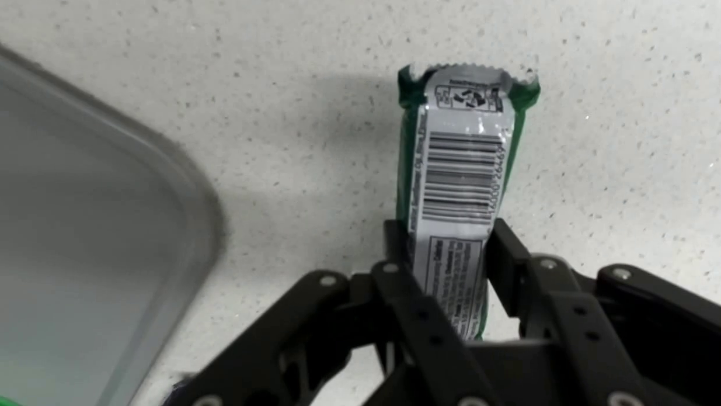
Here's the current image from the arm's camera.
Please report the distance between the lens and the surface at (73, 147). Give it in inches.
8.7 inches
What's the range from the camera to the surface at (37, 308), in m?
0.271 meters
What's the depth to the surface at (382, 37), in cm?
19.1 centimeters
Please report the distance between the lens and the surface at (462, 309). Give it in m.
0.163 meters
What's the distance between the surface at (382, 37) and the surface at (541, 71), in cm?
7.5 centimeters
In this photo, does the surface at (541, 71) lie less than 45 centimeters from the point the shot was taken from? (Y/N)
Y
